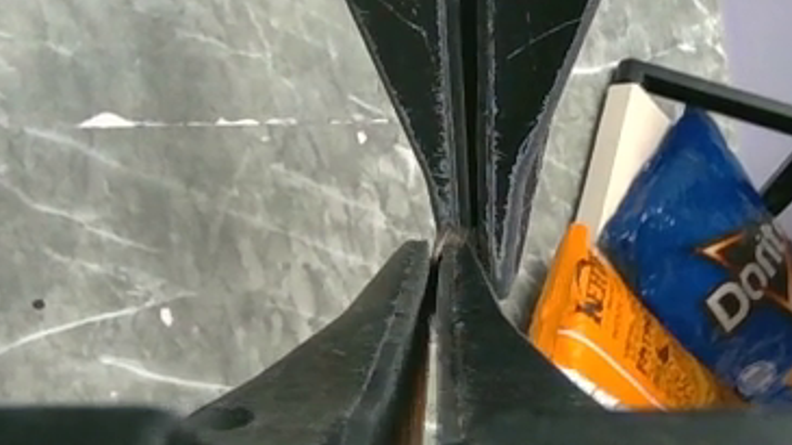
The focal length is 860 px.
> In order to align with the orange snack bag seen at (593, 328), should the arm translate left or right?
Looks like right.
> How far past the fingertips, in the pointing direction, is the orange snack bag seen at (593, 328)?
Something like 16.0 cm.
